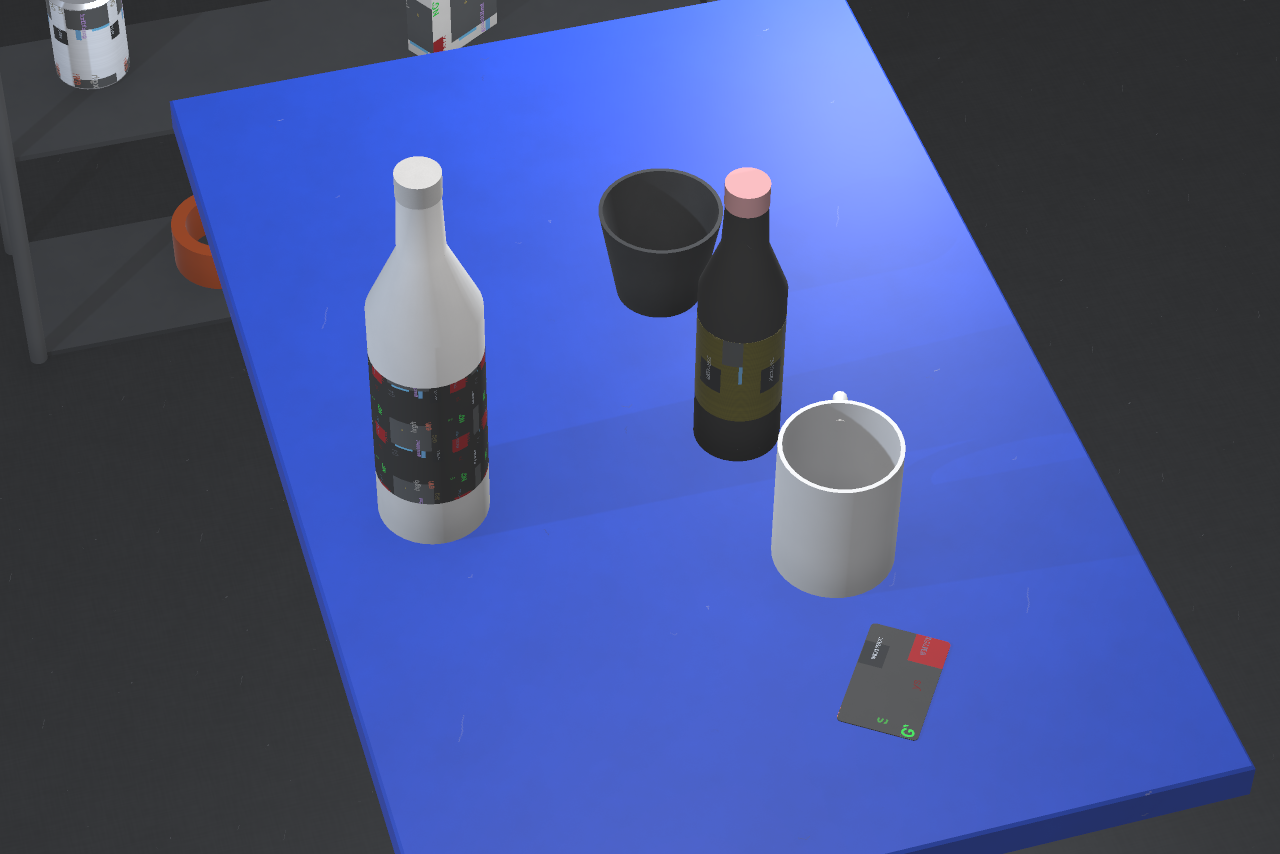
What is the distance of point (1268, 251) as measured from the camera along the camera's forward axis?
3.62 meters

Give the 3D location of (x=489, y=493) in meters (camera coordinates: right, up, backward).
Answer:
(-0.102, -0.045, -2.268)

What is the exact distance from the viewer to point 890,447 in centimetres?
220.1

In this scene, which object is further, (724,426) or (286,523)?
(286,523)

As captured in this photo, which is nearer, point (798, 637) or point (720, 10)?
point (798, 637)

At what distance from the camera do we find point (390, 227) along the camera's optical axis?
8.075ft

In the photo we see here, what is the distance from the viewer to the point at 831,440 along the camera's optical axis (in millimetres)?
2226

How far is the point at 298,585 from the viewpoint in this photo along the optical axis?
3.28 meters

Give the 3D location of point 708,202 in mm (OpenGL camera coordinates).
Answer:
(49, 160, -2386)

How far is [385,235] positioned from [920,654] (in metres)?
0.54

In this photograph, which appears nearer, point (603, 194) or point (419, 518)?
point (419, 518)

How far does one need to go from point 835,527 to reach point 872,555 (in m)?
0.04

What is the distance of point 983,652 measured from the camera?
2190 mm

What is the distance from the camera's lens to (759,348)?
222.7cm

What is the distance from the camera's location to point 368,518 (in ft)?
7.43

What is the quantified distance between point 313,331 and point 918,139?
490mm

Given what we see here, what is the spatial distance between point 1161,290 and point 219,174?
4.554 ft
